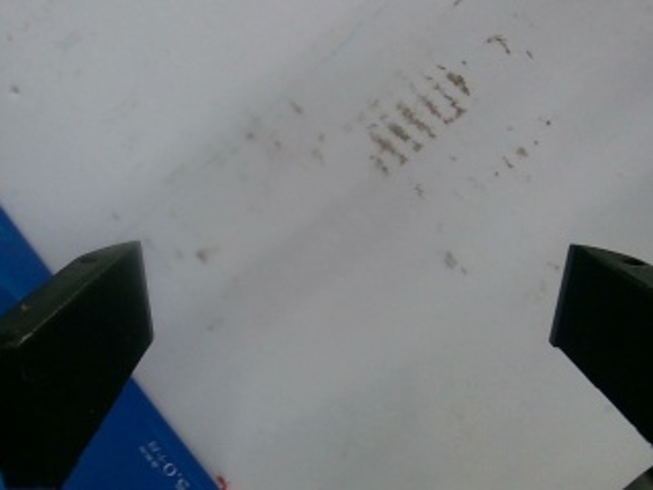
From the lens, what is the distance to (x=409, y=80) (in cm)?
26.1

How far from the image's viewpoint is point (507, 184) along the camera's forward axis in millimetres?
261

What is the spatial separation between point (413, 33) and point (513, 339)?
18.8 centimetres

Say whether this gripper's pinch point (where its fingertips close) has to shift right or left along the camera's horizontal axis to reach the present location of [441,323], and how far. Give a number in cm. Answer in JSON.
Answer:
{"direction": "right", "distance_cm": 6.2}

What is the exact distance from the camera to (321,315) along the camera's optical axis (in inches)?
10.21

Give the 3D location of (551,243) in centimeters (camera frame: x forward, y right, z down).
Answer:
(26.1, 13.0, -0.1)

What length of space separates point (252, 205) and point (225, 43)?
0.322 feet

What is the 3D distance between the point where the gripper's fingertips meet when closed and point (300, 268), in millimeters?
147

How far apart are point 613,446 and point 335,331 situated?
0.17 m

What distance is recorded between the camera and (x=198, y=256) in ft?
0.85

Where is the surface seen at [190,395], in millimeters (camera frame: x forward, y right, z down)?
(258, -80, 89)

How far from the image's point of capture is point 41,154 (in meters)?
0.26

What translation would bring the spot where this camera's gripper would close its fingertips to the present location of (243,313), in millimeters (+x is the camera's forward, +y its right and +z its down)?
(145, -53, 33)

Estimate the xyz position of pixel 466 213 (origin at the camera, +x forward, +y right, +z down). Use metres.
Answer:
(0.261, 0.081, -0.018)

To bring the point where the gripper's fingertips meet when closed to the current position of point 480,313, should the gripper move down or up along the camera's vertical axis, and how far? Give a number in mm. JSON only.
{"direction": "down", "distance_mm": 32}

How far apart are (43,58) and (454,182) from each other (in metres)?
0.26

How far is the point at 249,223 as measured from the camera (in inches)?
10.23

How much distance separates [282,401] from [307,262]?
8.3 cm

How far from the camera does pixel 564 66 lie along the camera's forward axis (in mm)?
260

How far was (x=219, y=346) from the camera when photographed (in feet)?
0.85

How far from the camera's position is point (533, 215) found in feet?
0.85

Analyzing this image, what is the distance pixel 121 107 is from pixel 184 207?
0.237 feet
